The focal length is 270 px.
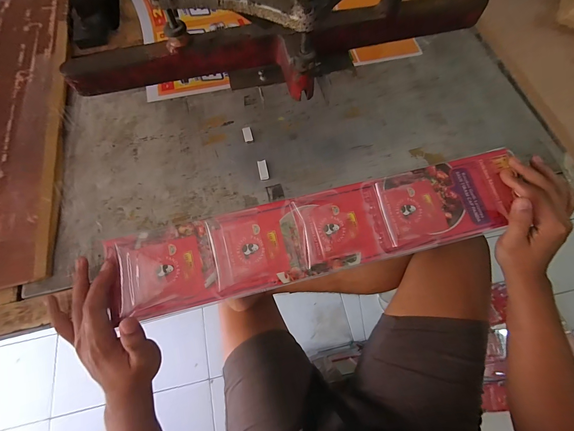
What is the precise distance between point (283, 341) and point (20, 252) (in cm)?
46.9

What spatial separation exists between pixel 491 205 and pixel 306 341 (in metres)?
0.92

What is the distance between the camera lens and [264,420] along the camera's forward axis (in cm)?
45.5

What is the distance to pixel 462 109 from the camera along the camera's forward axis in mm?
424

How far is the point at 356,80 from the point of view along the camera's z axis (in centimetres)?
44.6

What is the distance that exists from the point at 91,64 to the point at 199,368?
1.15 meters

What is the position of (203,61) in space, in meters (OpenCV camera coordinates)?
(-0.095, -0.174, 0.302)

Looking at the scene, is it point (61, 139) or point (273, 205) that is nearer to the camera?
point (273, 205)

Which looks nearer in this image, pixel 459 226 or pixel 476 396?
pixel 459 226

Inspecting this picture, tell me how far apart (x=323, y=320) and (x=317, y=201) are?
3.027 feet

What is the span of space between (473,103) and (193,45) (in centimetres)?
42.4

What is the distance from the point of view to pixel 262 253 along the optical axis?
1.110 feet

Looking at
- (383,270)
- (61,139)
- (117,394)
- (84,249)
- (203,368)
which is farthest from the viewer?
(203,368)

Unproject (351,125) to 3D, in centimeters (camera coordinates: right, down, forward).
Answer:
(10.1, -14.0, 41.3)

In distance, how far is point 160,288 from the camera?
1.051 ft

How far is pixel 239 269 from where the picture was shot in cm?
33.1

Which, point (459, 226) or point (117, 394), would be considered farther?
point (459, 226)

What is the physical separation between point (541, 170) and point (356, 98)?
10.75 inches

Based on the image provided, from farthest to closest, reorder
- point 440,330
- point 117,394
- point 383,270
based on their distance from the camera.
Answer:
point 383,270 > point 440,330 > point 117,394

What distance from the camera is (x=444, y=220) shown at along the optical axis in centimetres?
35.3

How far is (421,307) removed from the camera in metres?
0.49

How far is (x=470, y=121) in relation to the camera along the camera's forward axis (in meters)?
0.41

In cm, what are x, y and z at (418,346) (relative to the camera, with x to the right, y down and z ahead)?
(23.1, 22.9, 46.6)
